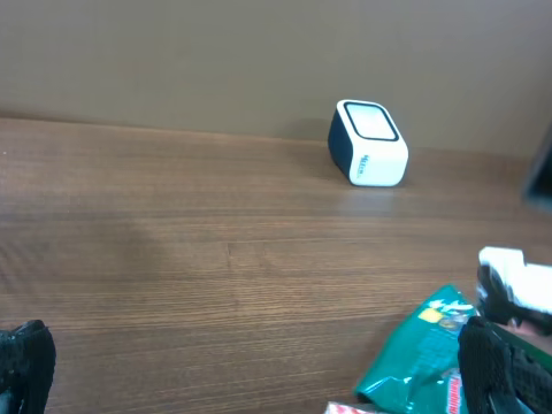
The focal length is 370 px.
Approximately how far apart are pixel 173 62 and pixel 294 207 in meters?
0.284

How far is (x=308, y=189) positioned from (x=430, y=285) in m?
0.197

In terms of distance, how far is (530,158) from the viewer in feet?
2.561

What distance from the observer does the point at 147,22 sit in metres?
0.501

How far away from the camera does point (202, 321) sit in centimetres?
29.3

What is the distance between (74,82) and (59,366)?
0.426 meters

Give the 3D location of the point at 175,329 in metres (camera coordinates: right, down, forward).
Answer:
(-0.077, 0.093, 0.282)

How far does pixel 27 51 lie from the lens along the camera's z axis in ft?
1.603

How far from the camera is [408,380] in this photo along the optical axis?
25.0 centimetres

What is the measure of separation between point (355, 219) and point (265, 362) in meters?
0.238

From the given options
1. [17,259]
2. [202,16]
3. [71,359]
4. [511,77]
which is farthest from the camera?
[511,77]

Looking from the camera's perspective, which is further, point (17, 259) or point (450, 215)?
point (450, 215)

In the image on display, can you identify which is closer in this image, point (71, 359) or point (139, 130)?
point (71, 359)

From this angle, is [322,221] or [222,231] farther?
[322,221]

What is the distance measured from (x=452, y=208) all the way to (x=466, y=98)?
0.852ft

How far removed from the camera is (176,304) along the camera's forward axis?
0.991 ft

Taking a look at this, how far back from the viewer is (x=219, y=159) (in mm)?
529

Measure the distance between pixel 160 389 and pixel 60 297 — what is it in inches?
4.50

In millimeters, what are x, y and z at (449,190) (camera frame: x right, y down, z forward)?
(266, -26, 579)

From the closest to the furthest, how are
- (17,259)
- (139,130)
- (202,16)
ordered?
(17,259)
(202,16)
(139,130)

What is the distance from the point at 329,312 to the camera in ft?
1.069

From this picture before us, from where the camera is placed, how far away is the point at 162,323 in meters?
0.284

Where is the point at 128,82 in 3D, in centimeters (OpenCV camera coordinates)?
(-21.7, -18.3, 53.8)
